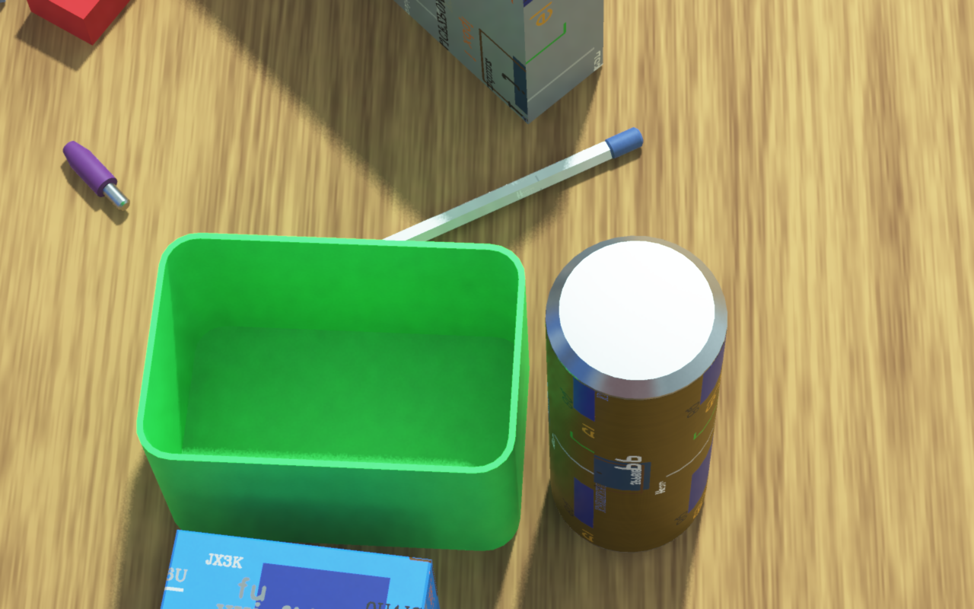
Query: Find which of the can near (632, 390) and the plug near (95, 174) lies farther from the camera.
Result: plug
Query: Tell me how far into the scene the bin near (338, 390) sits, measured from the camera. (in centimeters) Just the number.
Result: 80.7
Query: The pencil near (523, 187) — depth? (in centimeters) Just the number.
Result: 83.6
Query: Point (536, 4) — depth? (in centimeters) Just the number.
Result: 79.2
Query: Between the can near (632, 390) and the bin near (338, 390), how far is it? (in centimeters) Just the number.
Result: 17.3
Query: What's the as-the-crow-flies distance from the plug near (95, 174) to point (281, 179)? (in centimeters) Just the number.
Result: 6.8
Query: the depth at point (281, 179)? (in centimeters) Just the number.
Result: 85.0
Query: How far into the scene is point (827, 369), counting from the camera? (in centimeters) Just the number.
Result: 80.7
